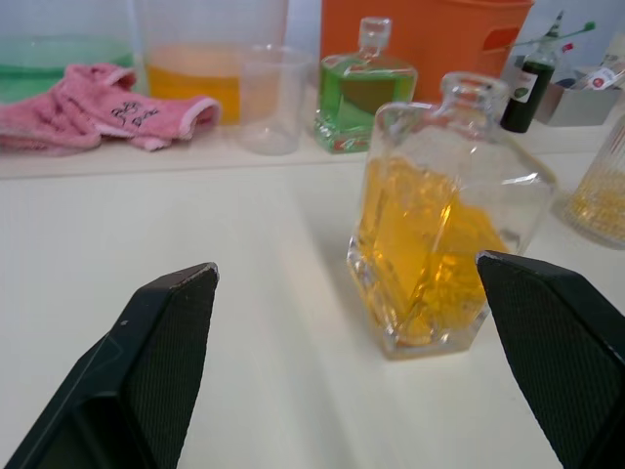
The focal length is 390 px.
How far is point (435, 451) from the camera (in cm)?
17.1
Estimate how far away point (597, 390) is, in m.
0.060
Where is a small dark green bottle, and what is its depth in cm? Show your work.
Pixel: (539, 65)
Opposite edges: (522, 65), (551, 77)
Size in the image = sqrt((551 - 522)^2 + (77 - 65)^2) = 31 px
Real size: about 3.8 cm
Depth = focal length * real size / size in the image = 390 * 3.8 / 31 = 47.8 cm
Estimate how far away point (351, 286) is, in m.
0.252
